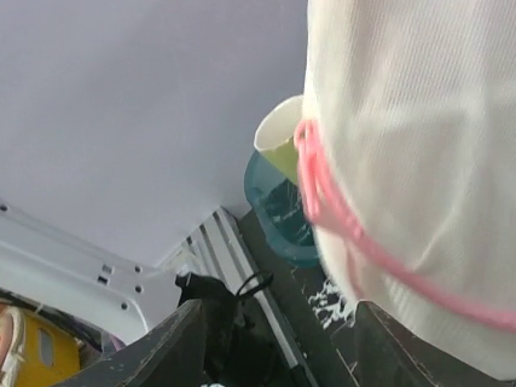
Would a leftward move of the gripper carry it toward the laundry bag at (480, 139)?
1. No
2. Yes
1. No
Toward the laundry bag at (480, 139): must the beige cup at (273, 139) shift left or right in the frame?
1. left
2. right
2. right
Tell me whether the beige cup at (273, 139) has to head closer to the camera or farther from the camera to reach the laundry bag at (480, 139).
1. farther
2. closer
2. closer
